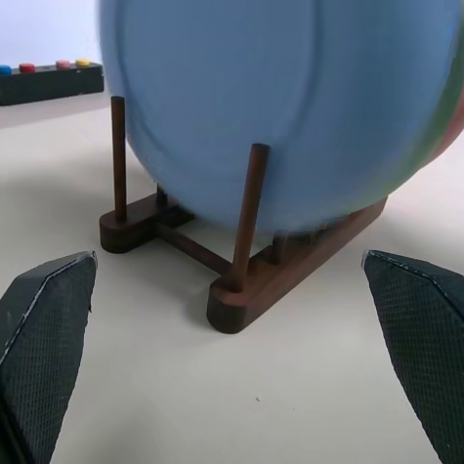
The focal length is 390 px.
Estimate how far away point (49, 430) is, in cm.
7.1
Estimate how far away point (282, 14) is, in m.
0.146
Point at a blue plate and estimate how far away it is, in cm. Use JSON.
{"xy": [293, 73], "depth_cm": 15.1}
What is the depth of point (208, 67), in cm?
17.7
